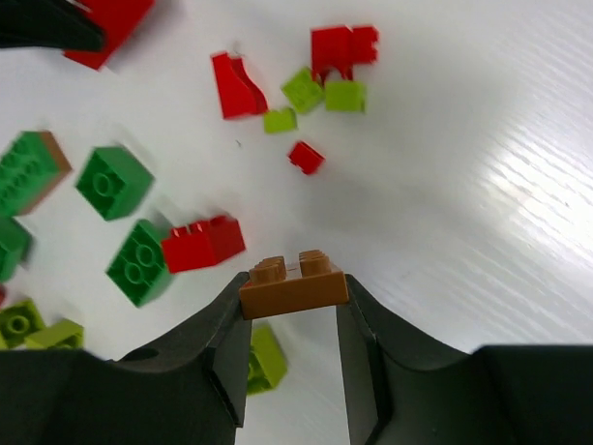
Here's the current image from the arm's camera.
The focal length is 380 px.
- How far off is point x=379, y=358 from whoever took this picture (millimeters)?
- 71 mm
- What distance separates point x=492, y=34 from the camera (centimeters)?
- 15.5 cm
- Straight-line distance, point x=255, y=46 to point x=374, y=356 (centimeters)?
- 17.1 cm
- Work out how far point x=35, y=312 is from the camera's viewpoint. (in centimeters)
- 30.4 cm
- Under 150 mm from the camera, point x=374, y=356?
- yes
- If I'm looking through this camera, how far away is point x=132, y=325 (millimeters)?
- 268 mm
